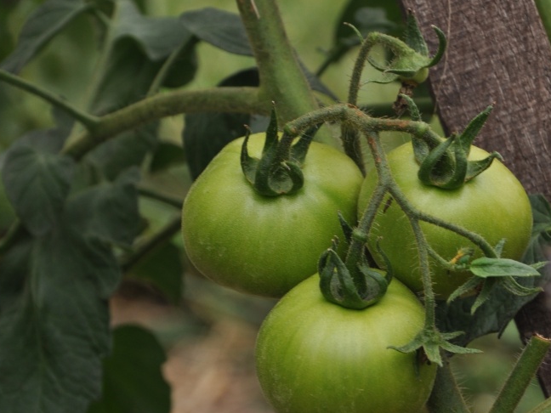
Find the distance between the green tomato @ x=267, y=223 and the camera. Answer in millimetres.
About 537 mm from the camera.
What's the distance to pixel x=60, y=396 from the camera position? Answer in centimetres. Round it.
I'd say 71 cm.
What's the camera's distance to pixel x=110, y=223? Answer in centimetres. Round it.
Its depth is about 72 cm.
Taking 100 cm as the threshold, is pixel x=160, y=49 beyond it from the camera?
no
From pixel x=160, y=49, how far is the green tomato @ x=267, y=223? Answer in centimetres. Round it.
25 cm
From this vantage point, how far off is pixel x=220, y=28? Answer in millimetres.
Approximately 696 mm.
